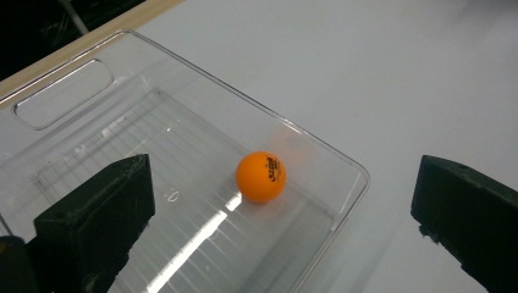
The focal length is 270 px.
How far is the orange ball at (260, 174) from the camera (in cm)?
20.1
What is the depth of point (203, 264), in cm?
20.6
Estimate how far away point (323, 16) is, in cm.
37.9
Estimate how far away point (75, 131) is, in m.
0.29
